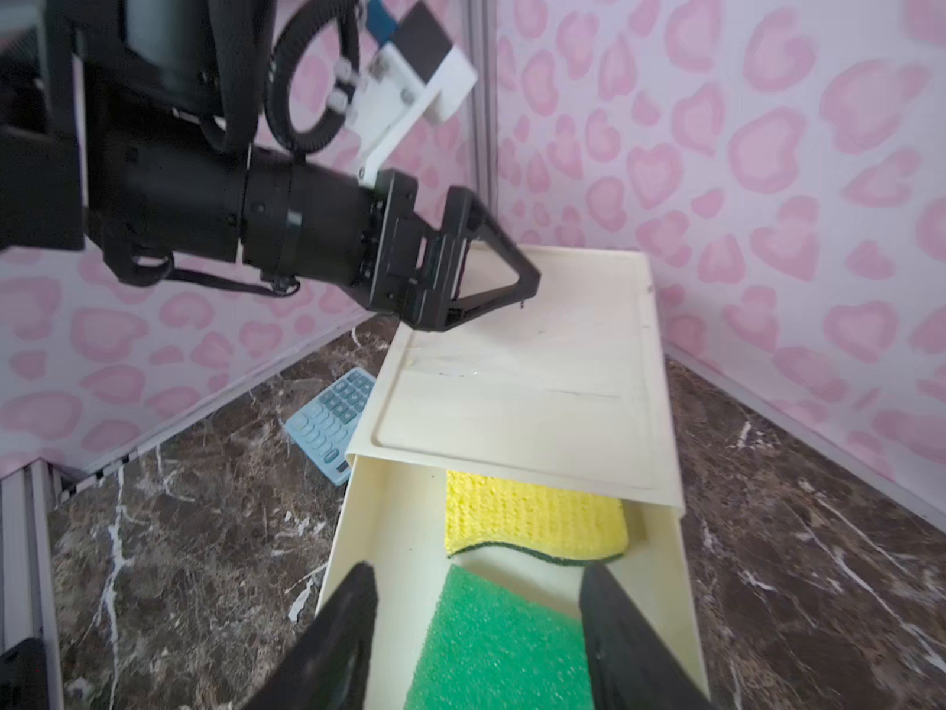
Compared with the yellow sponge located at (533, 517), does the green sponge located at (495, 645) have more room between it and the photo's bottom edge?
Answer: no
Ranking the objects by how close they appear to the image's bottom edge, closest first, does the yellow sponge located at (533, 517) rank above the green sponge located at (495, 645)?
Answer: no
